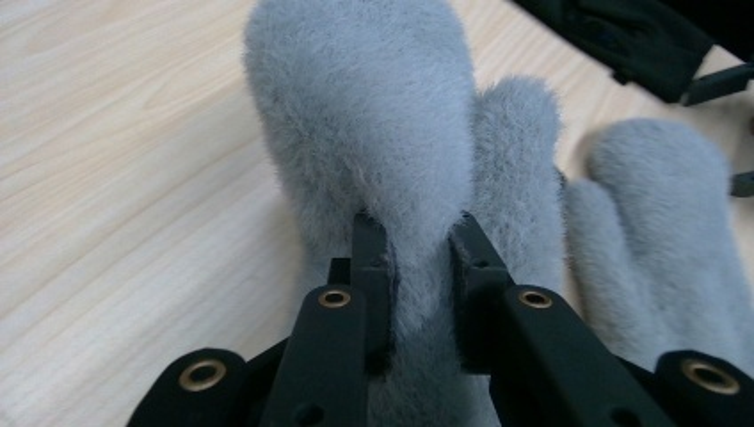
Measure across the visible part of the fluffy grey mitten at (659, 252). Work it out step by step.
Physical size ≈ 8.9 cm
Edges: (574, 268), (732, 240)
Size in the image = √((732 - 574)² + (268 - 240)²) = 160 px
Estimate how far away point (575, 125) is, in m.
0.277
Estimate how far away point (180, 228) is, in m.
0.187
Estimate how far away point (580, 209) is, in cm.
21.7
